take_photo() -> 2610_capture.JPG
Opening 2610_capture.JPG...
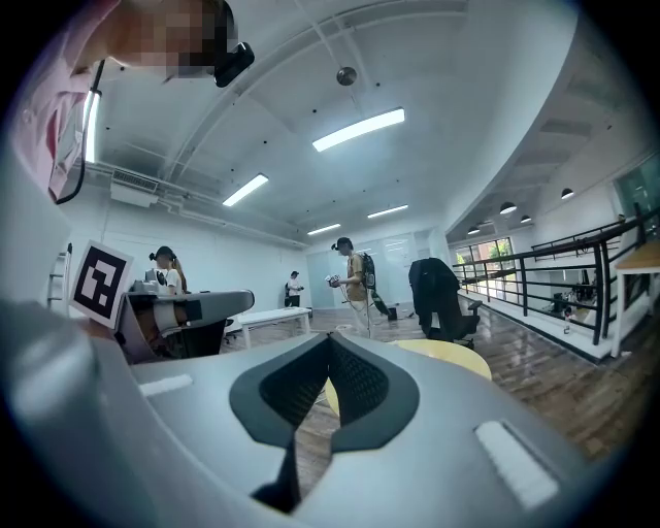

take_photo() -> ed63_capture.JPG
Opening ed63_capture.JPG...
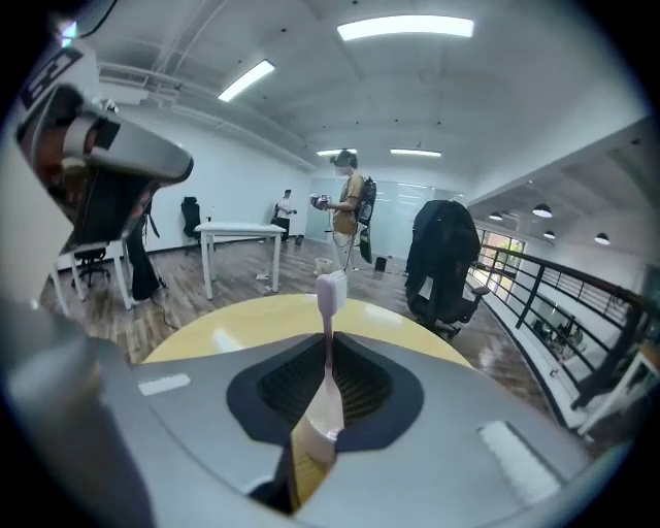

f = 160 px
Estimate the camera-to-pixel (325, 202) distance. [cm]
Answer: 140 cm
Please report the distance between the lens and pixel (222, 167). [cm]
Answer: 279 cm
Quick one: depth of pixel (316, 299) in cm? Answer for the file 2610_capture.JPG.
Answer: 555 cm
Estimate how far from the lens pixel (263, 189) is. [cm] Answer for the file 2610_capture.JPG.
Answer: 338 cm
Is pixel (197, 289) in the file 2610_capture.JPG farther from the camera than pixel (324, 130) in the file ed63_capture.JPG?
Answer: No
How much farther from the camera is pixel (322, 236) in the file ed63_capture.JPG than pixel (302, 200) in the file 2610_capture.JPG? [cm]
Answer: 84 cm
